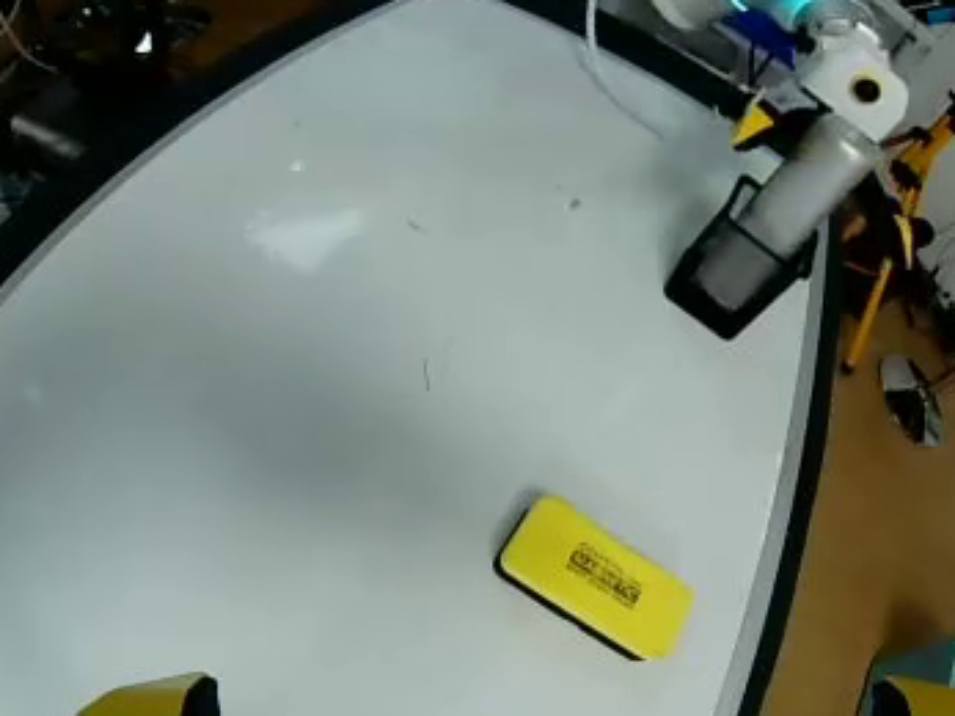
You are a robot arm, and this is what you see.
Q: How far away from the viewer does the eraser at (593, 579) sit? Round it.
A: 31 centimetres
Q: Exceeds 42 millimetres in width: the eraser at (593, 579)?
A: yes
